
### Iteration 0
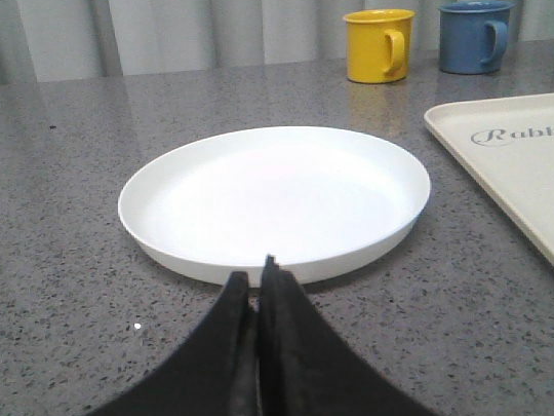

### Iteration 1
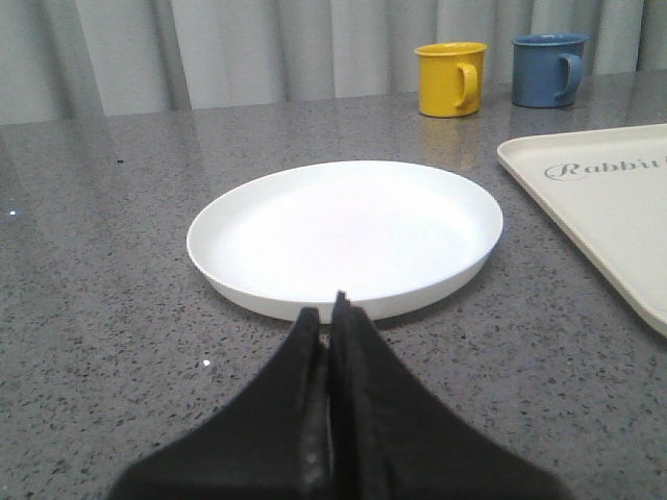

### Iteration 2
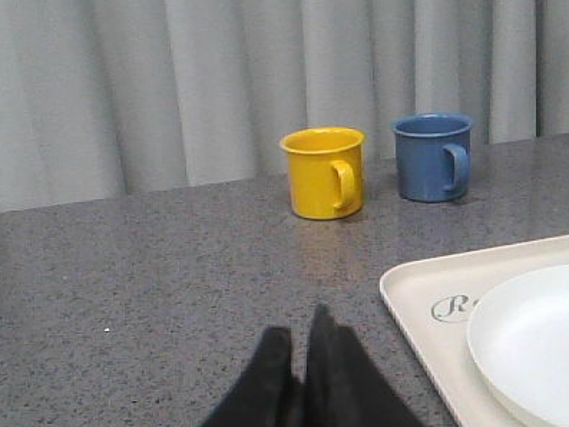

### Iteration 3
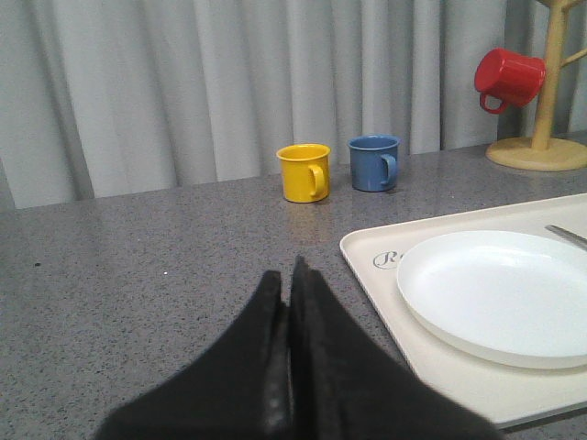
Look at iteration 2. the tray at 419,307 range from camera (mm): 476
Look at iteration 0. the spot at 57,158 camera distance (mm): 426
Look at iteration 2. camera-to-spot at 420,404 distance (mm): 383
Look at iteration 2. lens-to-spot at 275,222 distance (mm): 651
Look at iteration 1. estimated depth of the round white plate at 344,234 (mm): 326
